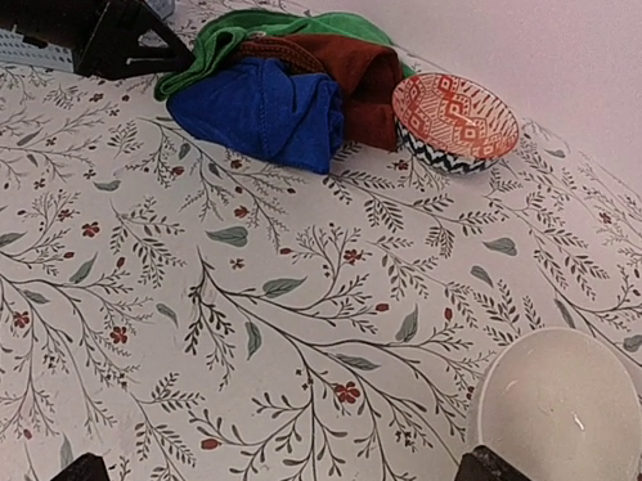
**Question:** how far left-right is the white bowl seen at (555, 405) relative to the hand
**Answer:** right: 0.182m

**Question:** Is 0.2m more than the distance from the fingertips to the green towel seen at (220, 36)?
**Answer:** no

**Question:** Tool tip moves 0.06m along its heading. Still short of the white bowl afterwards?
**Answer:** yes

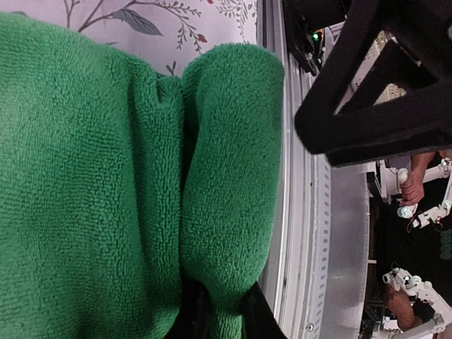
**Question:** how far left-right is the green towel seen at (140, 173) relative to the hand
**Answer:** left: 0.029m

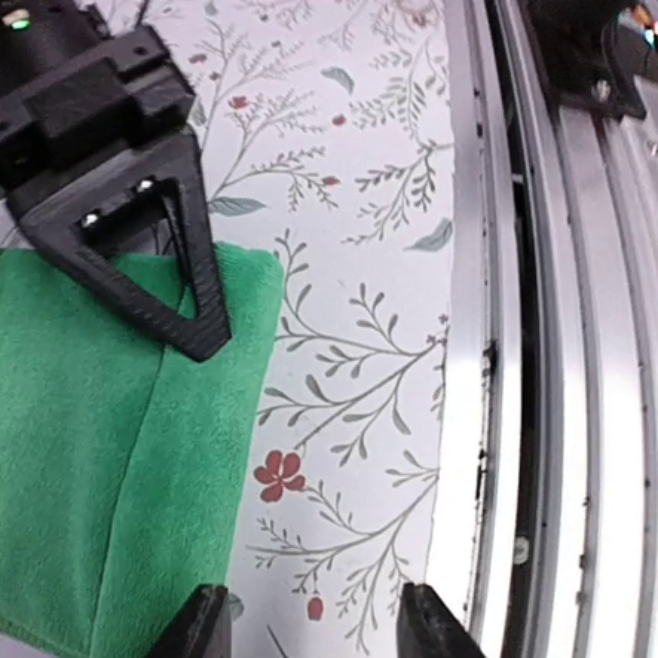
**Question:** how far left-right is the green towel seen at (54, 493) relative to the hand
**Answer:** left: 0.093m

